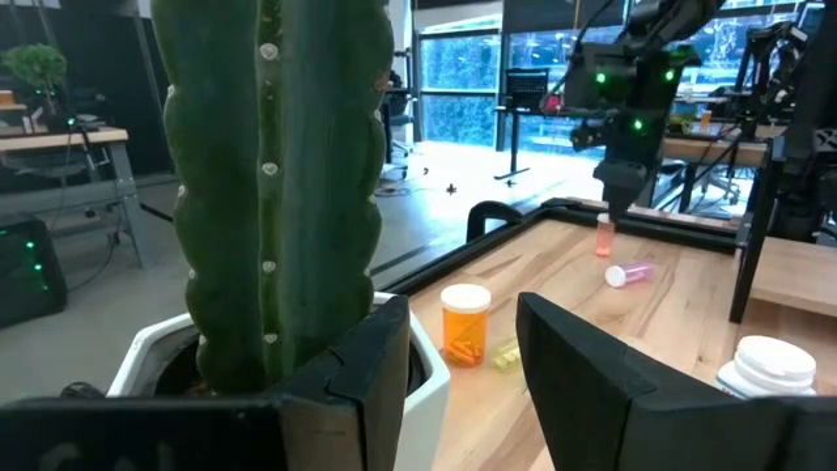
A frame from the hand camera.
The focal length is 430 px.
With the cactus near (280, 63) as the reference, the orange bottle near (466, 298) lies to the right in the picture.
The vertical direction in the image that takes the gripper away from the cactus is down.
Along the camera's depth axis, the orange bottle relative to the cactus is farther.
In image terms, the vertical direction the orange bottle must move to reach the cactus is up.
